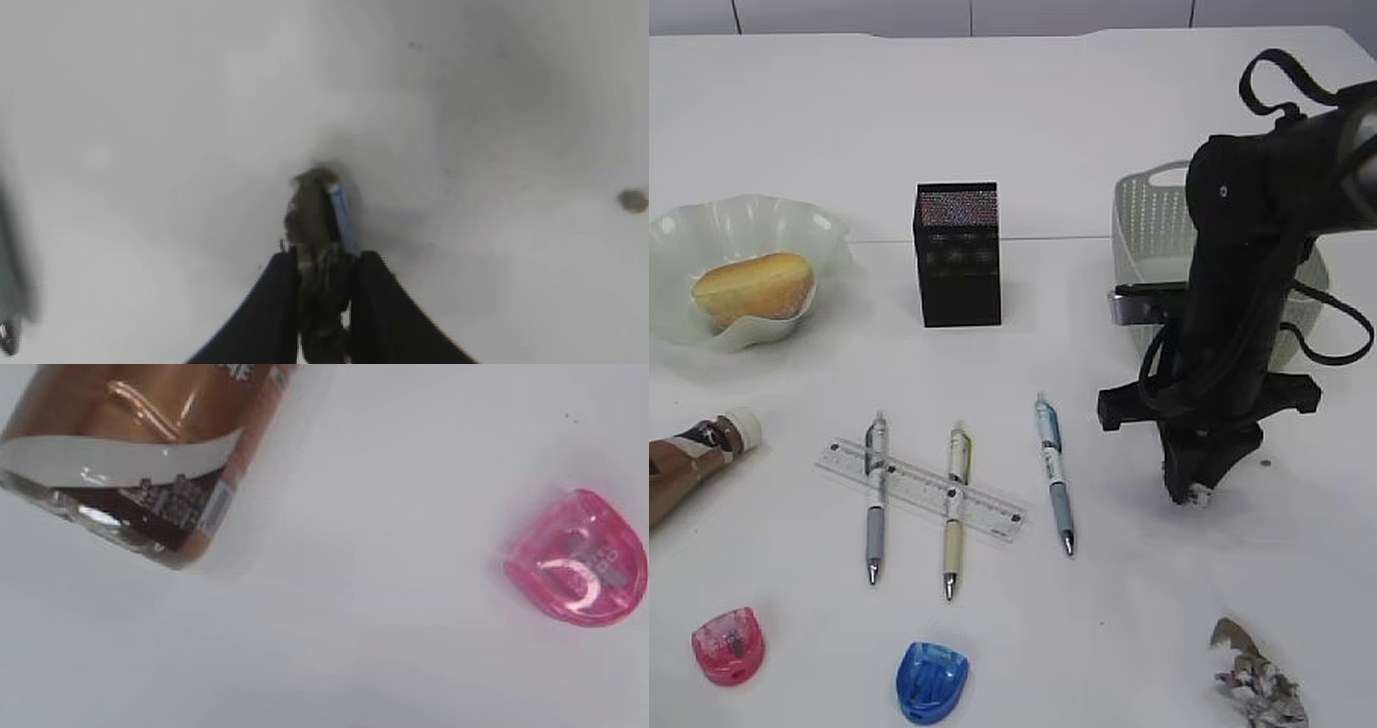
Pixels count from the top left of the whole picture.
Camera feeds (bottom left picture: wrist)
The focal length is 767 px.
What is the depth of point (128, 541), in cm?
19.0
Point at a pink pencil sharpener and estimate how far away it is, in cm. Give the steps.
Pixel: (576, 559)
Edges: (535, 519), (629, 612)
Size in pixels = sqrt((629 - 535)^2 + (612 - 519)^2) = 132 px
Real size ≈ 4.2 cm
Depth = focal length * real size / size in pixels = 767 * 4.2 / 132 = 24.4 cm
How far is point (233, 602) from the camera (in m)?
0.248
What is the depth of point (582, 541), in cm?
24.1
